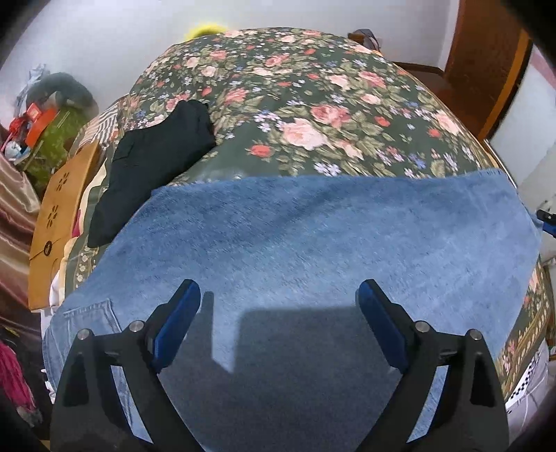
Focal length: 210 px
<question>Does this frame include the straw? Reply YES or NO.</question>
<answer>NO</answer>
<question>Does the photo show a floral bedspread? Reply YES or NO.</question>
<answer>YES</answer>
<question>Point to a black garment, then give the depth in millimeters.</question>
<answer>x=152, y=163, 254 mm</answer>
